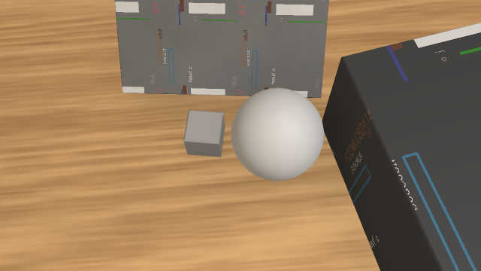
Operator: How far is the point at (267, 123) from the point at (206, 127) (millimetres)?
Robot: 52 millimetres
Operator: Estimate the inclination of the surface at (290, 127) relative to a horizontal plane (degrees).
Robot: 23°
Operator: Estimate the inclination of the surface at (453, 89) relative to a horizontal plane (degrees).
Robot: 0°
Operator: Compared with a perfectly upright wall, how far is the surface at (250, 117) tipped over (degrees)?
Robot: 54°
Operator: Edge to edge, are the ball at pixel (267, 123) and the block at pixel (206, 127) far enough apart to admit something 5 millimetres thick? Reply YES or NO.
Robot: YES
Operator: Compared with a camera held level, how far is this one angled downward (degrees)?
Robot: 64°
